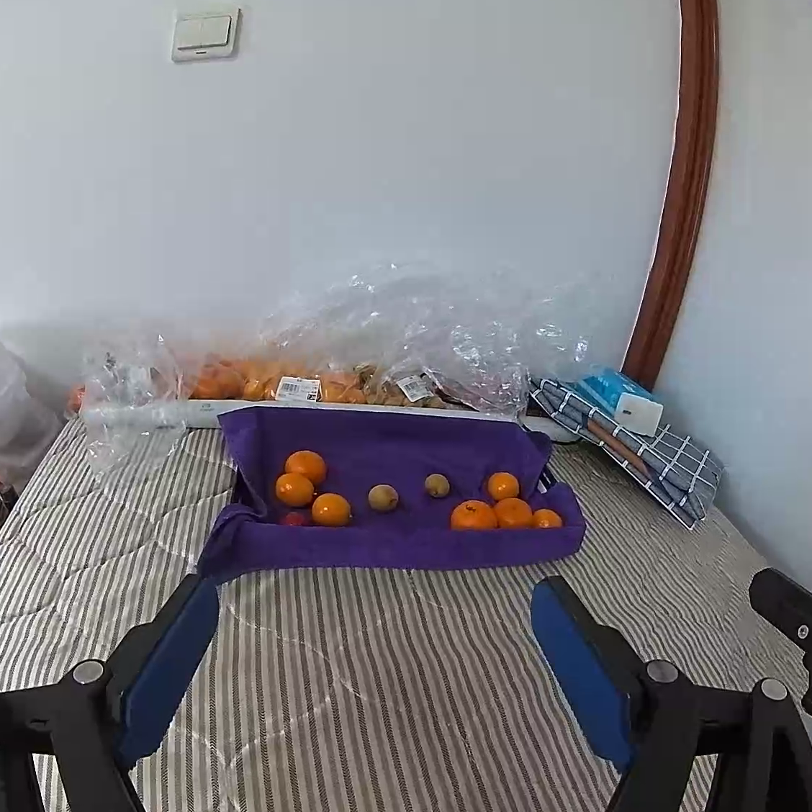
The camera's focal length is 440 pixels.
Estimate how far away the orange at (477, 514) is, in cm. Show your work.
Physical size ≈ 4.0 cm
Opposite edges: (450, 514), (495, 514)
Size in the image = 495 - 450 = 45 px
Distance from the camera = focal length * physical size / size in the image = 440 * 4.0 / 45 = 39.1 cm
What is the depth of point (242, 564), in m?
0.343
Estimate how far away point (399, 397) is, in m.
0.588
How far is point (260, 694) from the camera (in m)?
0.256
